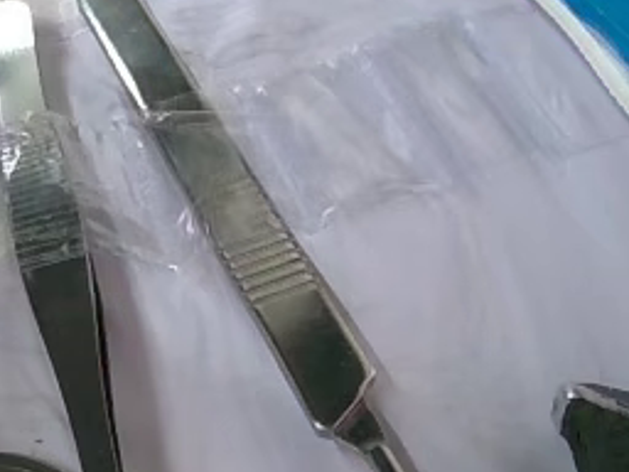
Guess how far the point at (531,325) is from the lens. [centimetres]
Roughly 12.0 cm.

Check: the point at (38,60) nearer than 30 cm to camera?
Yes.

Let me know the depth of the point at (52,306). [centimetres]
Roughly 11.5 cm.

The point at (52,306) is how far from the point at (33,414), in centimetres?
Roughly 1.4 cm.

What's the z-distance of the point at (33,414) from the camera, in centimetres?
Roughly 10.8 cm.

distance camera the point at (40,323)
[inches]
Roughly 4.5 in.

